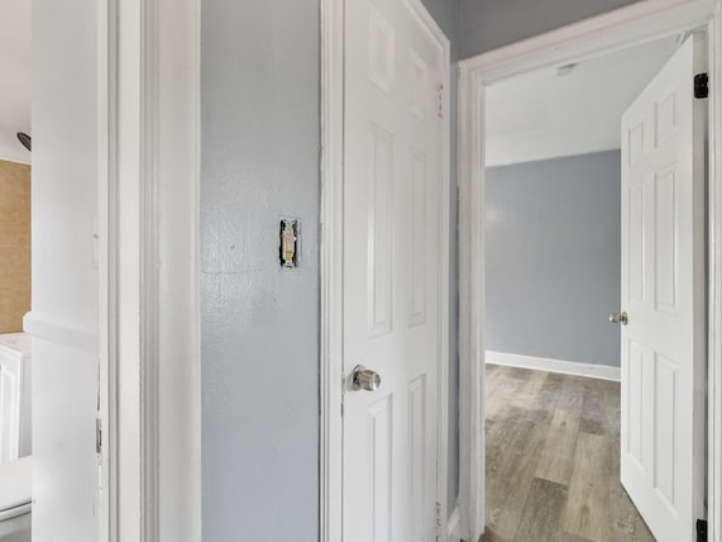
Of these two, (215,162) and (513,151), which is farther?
(513,151)

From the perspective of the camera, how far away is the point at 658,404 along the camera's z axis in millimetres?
1652

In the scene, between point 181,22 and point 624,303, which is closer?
point 181,22

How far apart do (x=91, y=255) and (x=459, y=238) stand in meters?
1.31

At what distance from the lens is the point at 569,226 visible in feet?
13.7

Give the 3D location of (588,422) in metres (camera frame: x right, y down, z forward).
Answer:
(1.77, 1.18, 2.94)

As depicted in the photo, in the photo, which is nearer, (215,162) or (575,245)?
(215,162)

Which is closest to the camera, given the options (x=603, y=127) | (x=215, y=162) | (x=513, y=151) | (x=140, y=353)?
(x=140, y=353)

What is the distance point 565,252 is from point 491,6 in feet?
10.8

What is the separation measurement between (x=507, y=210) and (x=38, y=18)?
4444 mm

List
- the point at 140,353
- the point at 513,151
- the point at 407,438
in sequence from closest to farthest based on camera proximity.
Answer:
the point at 140,353 → the point at 407,438 → the point at 513,151

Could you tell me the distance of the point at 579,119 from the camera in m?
3.19

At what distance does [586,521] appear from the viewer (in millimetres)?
1802

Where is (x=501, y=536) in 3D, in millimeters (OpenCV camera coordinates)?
(635, 1201, 1709)

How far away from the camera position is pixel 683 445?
1.42 metres

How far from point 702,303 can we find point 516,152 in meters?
3.13

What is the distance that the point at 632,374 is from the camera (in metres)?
1.92

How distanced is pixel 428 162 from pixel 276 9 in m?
0.77

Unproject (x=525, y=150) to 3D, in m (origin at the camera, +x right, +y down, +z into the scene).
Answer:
(1.73, -1.28, 3.99)

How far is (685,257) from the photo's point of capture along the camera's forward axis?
1.40 metres

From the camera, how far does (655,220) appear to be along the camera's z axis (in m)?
1.65

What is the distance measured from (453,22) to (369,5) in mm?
729

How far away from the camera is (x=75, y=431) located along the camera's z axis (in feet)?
2.99
